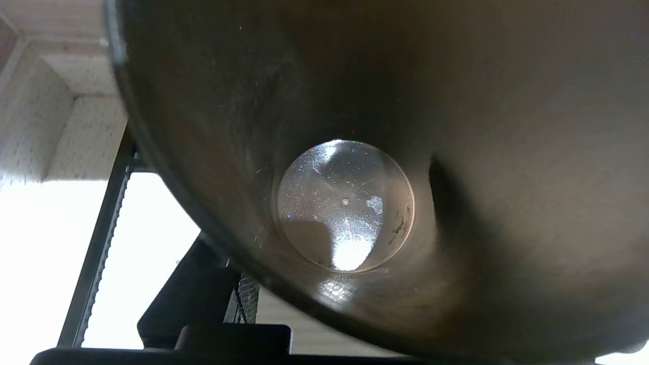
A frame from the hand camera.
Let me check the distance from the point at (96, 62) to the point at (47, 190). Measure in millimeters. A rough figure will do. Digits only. 102
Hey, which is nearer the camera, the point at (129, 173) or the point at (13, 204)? point at (129, 173)
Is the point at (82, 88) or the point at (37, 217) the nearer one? point at (37, 217)
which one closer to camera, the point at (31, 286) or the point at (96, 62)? point at (31, 286)
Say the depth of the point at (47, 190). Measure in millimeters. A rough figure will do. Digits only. 235
